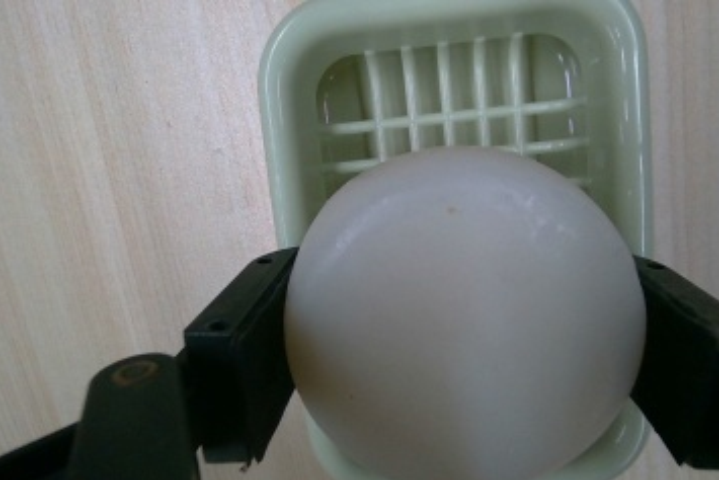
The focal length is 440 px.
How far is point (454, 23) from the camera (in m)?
0.092
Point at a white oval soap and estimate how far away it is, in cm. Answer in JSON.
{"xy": [464, 325], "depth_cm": 7.0}
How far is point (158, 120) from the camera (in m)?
0.130
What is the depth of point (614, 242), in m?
0.071
